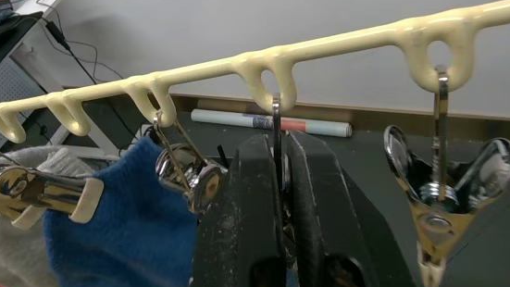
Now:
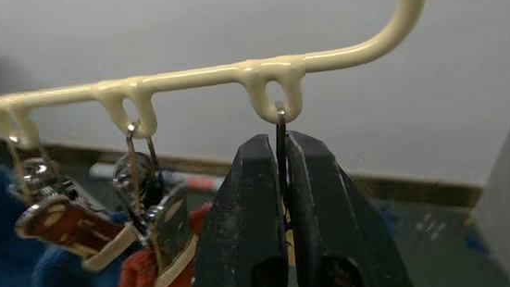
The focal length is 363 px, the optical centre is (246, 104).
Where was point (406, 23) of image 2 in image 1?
moved
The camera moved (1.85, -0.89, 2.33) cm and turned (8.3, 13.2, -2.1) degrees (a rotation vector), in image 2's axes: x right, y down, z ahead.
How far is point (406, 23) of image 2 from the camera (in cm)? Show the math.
Same point in image 1: it moved, so can't triangulate
Depth ~ 8.4 cm
